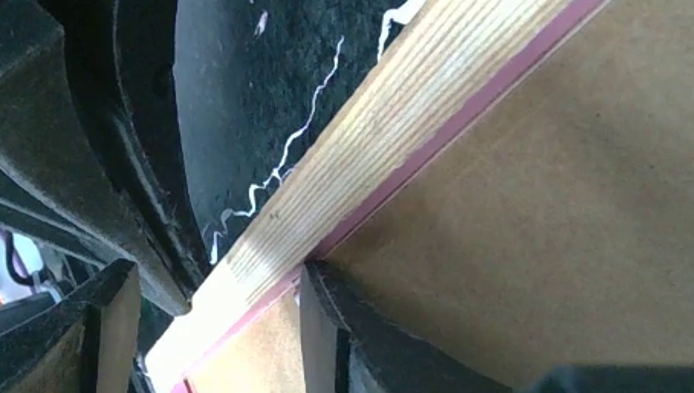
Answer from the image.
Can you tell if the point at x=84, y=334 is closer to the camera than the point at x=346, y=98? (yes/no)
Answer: yes
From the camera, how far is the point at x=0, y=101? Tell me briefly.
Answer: 10.5 cm, roughly.
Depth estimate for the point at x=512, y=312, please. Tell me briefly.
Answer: About 12.4 cm.
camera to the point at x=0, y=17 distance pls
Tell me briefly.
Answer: 10.1 cm or so.
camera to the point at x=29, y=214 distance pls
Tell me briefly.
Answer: Approximately 18.3 cm.
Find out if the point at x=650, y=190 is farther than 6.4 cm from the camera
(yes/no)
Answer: yes
